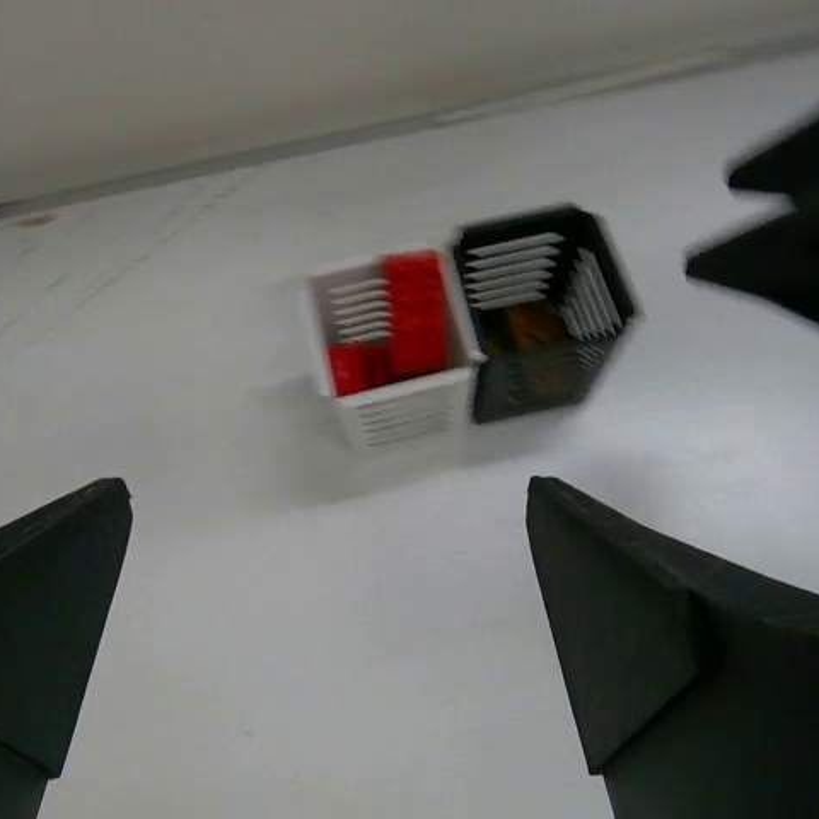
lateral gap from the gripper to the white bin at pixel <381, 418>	Right by 24 millimetres.
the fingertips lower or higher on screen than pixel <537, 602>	Higher.
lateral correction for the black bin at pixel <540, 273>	Right by 126 millimetres.
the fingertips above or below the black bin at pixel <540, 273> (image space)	Below.
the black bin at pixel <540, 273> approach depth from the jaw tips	252 millimetres.
